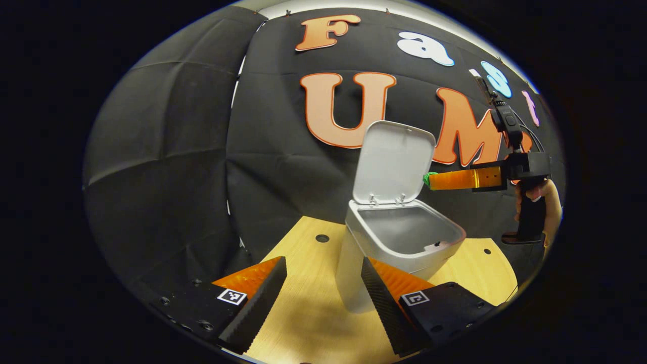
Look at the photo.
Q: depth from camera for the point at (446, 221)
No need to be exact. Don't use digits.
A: Twenty-eight centimetres.
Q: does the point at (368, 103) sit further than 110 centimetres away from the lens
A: No.
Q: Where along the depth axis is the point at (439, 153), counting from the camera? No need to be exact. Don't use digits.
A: Forty-four centimetres.
